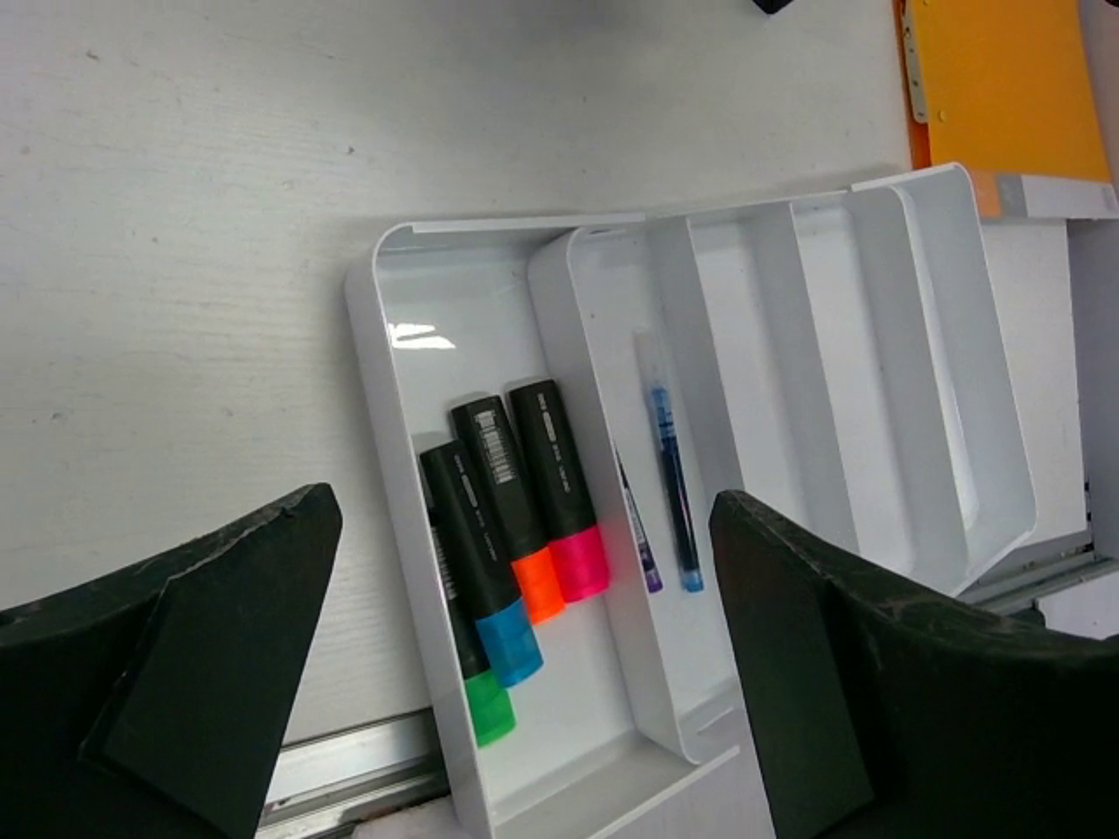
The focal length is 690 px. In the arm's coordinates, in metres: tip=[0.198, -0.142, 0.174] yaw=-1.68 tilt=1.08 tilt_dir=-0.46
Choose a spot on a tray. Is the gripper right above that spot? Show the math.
Tray: at (910, 350)
Where the gripper would land: (329, 495)
Offset right in the picture ≈ 0.366 m
Offset up in the picture ≈ 0.096 m
Picture right, in the arm's axes = (cos(yaw), sin(yaw)) = (cos(-1.68), sin(-1.68)) = (-0.109, -0.994)
Picture up, in the arm's axes = (-sin(yaw), cos(yaw)) = (0.994, -0.109)
Move = offset right × picture right + offset up × picture up = 0.366 × (-0.109, -0.994) + 0.096 × (0.994, -0.109) = (0.056, -0.374) m
Target = tip + move = (0.198, -0.142) + (0.056, -0.374) = (0.254, -0.516) m
Distance to move = √(0.056² + (-0.374)²) = 0.378 m
Lined up (within 0.02 m)? 0.378 ≥ 0.02, so no
